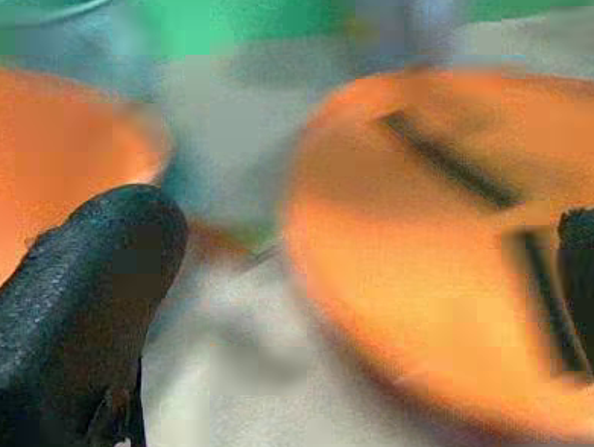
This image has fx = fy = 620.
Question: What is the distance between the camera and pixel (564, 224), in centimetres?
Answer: 10.0

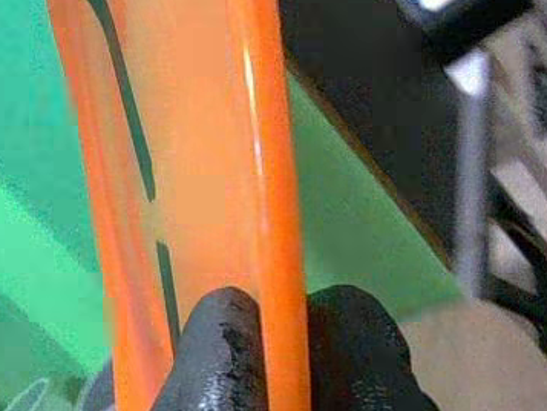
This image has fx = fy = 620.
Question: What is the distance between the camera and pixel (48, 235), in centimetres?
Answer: 45.2

